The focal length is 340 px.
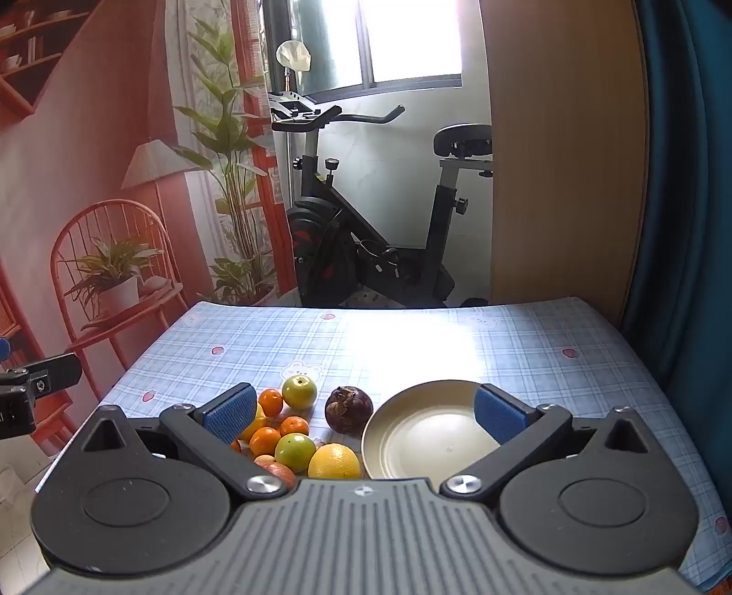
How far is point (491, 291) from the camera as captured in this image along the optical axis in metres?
0.738

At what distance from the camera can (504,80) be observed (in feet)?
1.648

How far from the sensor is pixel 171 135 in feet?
2.788

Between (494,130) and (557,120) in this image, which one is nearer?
(557,120)

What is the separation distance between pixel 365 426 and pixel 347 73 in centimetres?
164.8

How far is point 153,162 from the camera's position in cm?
83.0

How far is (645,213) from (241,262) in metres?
1.215

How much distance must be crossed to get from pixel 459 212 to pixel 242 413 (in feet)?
3.314

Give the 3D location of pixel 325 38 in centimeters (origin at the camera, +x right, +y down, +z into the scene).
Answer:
(-18.8, -137.5, 137.7)

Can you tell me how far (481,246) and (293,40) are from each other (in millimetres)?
1486

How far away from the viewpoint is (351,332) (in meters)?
0.606

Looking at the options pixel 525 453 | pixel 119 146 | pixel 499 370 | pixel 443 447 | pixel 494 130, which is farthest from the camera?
pixel 119 146

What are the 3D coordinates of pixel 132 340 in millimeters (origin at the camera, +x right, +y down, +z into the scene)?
(-723, 114, 902)

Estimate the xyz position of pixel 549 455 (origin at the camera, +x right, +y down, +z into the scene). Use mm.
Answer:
(46, 38, 70)

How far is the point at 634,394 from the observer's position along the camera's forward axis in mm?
367

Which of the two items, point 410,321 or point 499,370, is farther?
point 410,321

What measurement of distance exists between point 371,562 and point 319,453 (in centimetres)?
31.8

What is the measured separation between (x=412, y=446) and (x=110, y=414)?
1.166 ft

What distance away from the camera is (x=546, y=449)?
2.71 inches

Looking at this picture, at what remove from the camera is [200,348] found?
60.4cm

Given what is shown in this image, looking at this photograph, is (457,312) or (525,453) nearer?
(525,453)

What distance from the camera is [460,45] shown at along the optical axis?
97.8 cm

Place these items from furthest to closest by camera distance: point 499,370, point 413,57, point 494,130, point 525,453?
point 413,57, point 494,130, point 499,370, point 525,453
